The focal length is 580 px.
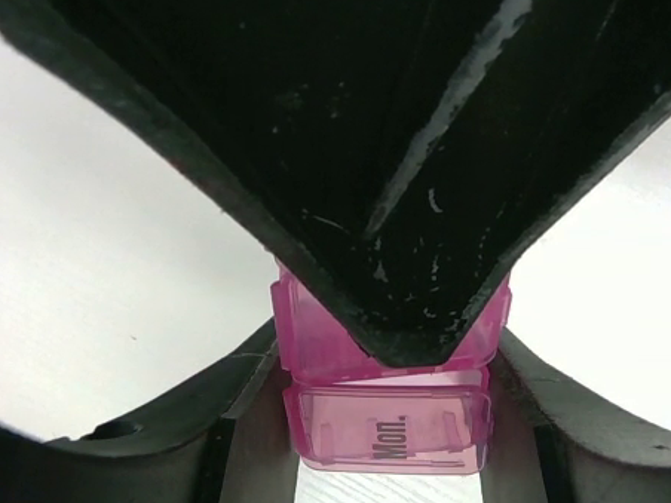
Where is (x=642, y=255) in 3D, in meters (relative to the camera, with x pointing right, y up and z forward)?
(0.114, -0.002, 0.206)

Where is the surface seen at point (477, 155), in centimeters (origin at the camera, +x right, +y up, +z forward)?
(1.6, 1.1, 6.6)

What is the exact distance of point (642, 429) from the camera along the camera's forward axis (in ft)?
0.242

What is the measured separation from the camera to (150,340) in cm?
25.2

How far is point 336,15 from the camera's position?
5.2 centimetres

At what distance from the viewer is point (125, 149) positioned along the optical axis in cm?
24.7

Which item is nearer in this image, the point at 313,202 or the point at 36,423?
the point at 313,202

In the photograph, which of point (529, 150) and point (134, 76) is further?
point (529, 150)

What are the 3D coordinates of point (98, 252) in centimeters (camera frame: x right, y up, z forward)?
(-10.0, -0.1, 25.4)

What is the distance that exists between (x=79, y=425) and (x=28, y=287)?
64mm

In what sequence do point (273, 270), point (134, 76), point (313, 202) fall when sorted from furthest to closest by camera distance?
point (273, 270)
point (313, 202)
point (134, 76)

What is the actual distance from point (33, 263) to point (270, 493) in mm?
201

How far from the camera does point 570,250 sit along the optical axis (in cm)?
21.1

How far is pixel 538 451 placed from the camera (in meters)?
0.076

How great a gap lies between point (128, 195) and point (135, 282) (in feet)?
0.120

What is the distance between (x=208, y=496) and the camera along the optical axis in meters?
0.069

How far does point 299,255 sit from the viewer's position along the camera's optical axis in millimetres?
70

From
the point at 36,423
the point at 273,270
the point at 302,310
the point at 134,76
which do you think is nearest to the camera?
the point at 134,76

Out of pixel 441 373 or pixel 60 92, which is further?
pixel 60 92

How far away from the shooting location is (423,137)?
0.204 feet

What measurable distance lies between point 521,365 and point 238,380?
50 mm

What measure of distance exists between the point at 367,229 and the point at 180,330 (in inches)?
7.64

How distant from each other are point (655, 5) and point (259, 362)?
0.271 feet
